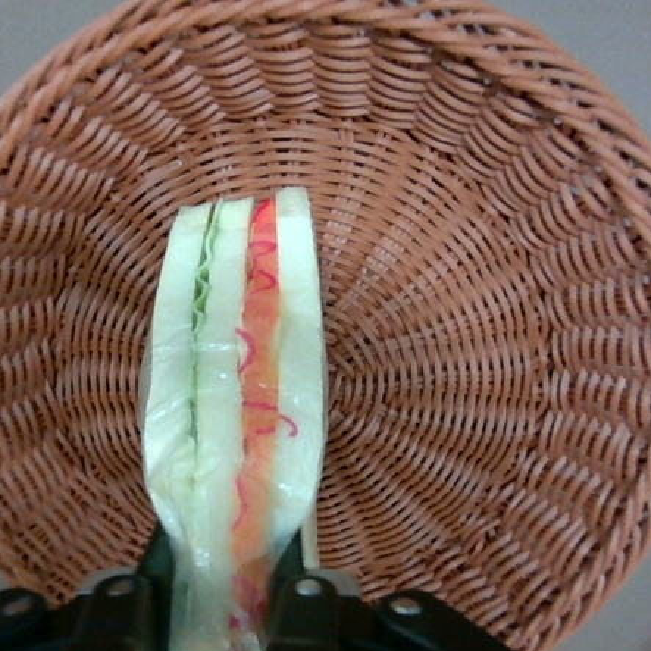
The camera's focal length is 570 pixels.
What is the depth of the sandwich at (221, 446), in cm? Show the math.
Actual span: about 4.7 cm
Endpoints: (143, 446), (324, 446)
Apparent span = 324 - 143 = 181 px
Distance from the camera = focal length * actual span / apparent span = 570 * 4.7 / 181 = 14.8 cm
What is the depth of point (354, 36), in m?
0.19
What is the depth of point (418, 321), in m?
0.24
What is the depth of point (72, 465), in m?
0.27
